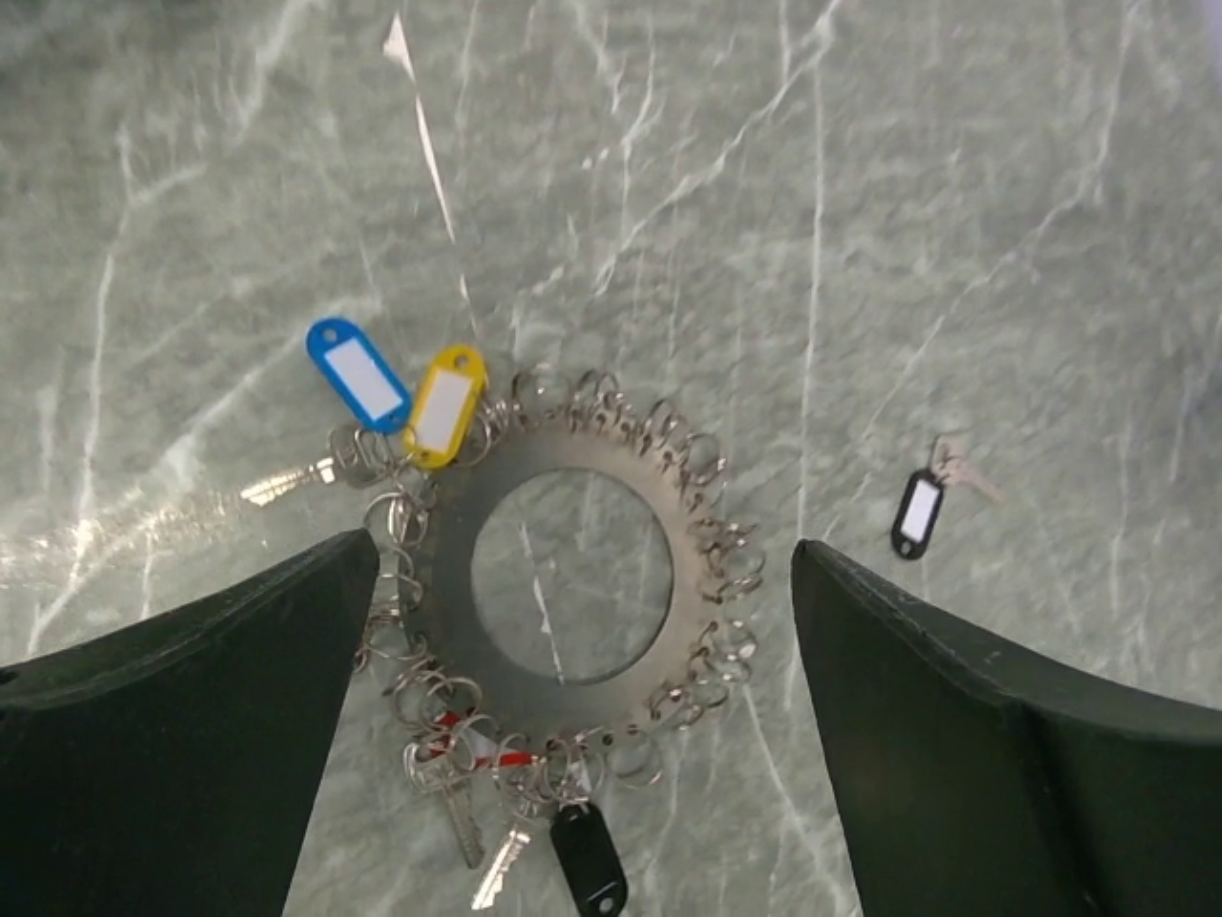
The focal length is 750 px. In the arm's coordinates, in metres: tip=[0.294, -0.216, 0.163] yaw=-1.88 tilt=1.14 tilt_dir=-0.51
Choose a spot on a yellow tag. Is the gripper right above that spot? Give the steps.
Yellow tag: at (455, 377)
Going straight down, the gripper lands at: (438, 586)
Gap right in the image ~ -0.001 m
Gap up in the image ~ 0.078 m
Image right, in the arm's axes = (cos(yaw), sin(yaw)) = (cos(-1.88), sin(-1.88)) = (-0.304, -0.953)
Image up, in the arm's axes = (-sin(yaw), cos(yaw)) = (0.953, -0.304)
Move = gap right * image right + gap up * image up = -0.001 * (-0.304, -0.953) + 0.078 * (0.953, -0.304) = (0.075, -0.023) m
New position = tip + move = (0.294, -0.216) + (0.075, -0.023) = (0.369, -0.239) m
Distance to move = sqrt(0.075**2 + (-0.023)**2) = 0.078 m
Lined up (within 0.02 m)? 0.078 >= 0.02, so no
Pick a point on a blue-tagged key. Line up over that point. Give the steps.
Blue-tagged key: at (346, 354)
Going straight down, the gripper lands at: (438, 586)
Gap right in the image ~ -0.041 m
Gap up in the image ~ 0.083 m
Image right, in the arm's axes = (cos(yaw), sin(yaw)) = (cos(-1.88), sin(-1.88)) = (-0.304, -0.953)
Image up, in the arm's axes = (-sin(yaw), cos(yaw)) = (0.953, -0.304)
Move = gap right * image right + gap up * image up = -0.041 * (-0.304, -0.953) + 0.083 * (0.953, -0.304) = (0.092, 0.014) m
New position = tip + move = (0.294, -0.216) + (0.092, 0.014) = (0.386, -0.202) m
Distance to move = sqrt(0.092**2 + 0.014**2) = 0.093 m
Lined up before moving (within 0.02 m)? 0.093 >= 0.02, so no
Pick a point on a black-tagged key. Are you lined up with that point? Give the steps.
Black-tagged key: at (587, 854)
Going straight down, the gripper lands at: (438, 586)
Gap right in the image ~ 0.063 m
Gap up in the image ~ -0.101 m
Image right, in the arm's axes = (cos(yaw), sin(yaw)) = (cos(-1.88), sin(-1.88)) = (-0.304, -0.953)
Image up, in the arm's axes = (-sin(yaw), cos(yaw)) = (0.953, -0.304)
Move = gap right * image right + gap up * image up = 0.063 * (-0.304, -0.953) + (-0.101) * (0.953, -0.304) = (-0.115, -0.029) m
New position = tip + move = (0.294, -0.216) + (-0.115, -0.029) = (0.179, -0.245) m
Distance to move = sqrt((-0.115)**2 + (-0.029)**2) = 0.119 m
Lined up (within 0.02 m)? 0.119 >= 0.02, so no
